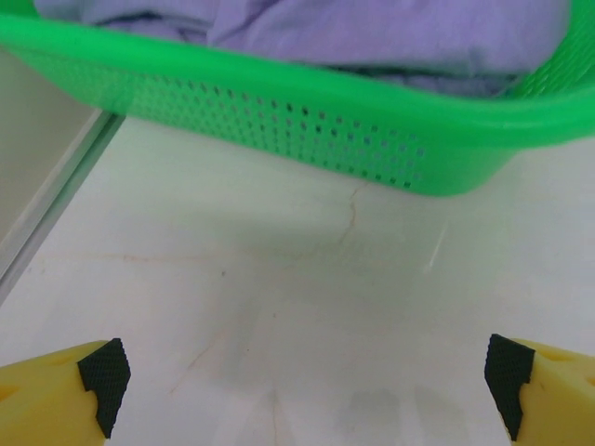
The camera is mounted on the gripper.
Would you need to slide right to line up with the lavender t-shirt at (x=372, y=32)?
yep
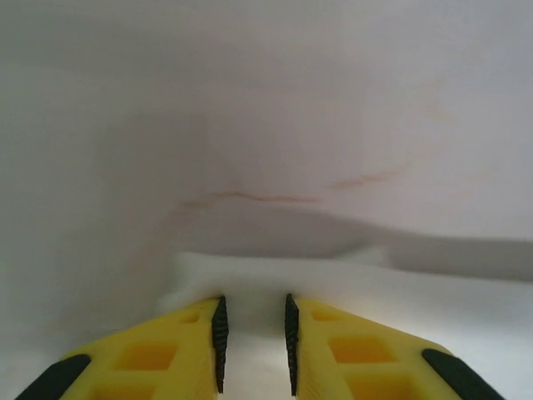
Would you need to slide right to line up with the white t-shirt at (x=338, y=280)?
yep
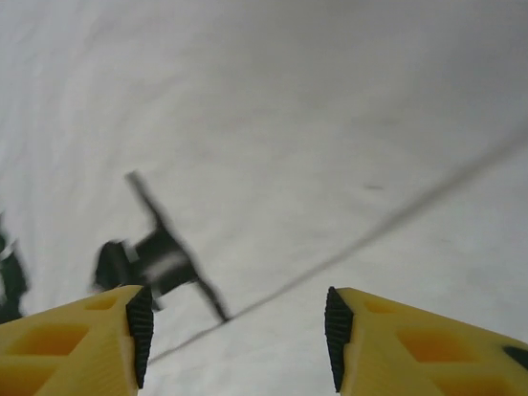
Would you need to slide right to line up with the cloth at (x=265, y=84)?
yep
